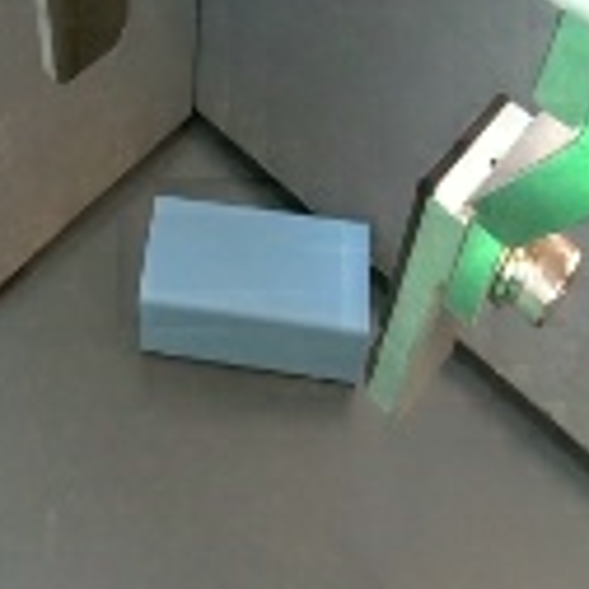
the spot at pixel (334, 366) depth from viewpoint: 13.1 inches.
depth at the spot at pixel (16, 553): 11.1 inches.
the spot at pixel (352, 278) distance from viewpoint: 13.0 inches.
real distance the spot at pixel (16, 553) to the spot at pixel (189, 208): 5.5 inches.
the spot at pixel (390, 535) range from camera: 12.2 inches.
